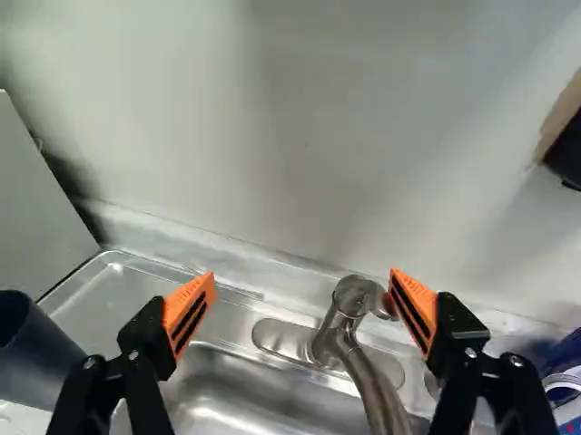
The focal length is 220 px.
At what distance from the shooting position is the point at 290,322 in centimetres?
40.2

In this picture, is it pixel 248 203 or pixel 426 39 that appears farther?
pixel 248 203

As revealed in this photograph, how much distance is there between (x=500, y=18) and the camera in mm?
168

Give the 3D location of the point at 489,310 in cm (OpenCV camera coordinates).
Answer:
(32.8, 14.3, 36.8)

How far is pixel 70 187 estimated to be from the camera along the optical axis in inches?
17.64

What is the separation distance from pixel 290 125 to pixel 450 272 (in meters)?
0.330

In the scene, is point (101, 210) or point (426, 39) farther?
point (101, 210)

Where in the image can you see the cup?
(36,358)

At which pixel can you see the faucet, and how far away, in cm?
(349, 313), 25.9 cm

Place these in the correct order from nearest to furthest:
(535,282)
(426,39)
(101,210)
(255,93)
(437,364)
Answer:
1. (437,364)
2. (426,39)
3. (255,93)
4. (535,282)
5. (101,210)

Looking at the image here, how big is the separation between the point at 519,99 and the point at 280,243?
0.347 metres

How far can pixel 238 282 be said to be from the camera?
1.481 ft

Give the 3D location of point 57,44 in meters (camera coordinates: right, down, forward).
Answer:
(-0.320, -0.243, 0.269)

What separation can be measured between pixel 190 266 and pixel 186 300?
356 millimetres

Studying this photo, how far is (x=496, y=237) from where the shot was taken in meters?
0.289

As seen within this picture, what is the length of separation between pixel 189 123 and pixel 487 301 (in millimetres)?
546

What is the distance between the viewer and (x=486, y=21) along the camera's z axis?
17.2 centimetres

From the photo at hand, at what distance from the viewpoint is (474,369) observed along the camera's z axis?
97 millimetres

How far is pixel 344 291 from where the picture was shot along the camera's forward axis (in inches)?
10.15
